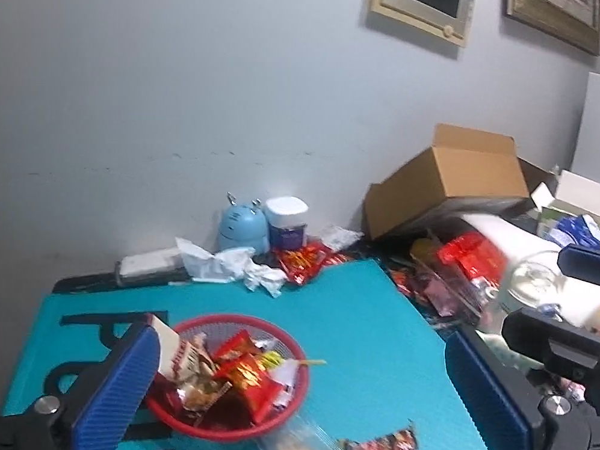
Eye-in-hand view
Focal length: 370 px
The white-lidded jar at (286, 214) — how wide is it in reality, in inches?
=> It's about 2.6 in across.
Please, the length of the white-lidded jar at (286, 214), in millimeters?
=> I make the white-lidded jar at (286, 214) about 96 mm.
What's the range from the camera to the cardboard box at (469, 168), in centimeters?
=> That's 56.1 cm.
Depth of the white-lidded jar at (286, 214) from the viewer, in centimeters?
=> It's about 62.3 cm away.
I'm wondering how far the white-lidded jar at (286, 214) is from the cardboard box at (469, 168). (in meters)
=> 0.319 m
